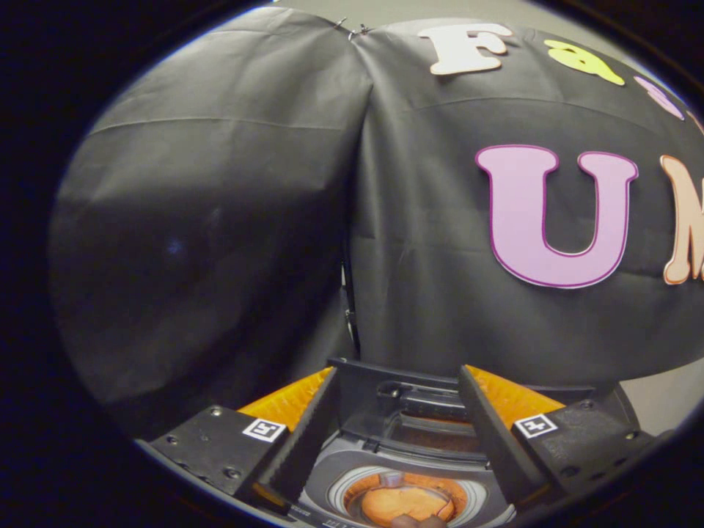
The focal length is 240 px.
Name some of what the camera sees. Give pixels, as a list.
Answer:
- washing machine (400, 477)

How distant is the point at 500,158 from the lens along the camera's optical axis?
1.076 ft

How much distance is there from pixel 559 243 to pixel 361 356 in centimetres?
47.5

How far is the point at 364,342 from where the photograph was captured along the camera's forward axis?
0.479 m

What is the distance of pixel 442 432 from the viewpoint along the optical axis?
235mm

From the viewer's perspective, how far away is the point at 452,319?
435 millimetres

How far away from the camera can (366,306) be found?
18.33 inches

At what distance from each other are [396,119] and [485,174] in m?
0.221

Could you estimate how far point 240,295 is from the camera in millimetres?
296

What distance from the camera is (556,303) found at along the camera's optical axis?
311 mm

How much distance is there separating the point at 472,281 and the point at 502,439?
15.88 inches

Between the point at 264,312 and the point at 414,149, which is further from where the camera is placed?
the point at 414,149

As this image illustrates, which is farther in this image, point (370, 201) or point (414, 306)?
point (414, 306)

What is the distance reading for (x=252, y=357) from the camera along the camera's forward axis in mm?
323

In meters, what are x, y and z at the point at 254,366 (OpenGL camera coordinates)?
(-0.164, -0.178, -0.326)

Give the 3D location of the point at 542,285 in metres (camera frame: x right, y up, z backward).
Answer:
(0.335, -0.042, -0.329)

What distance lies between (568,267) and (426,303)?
291 mm
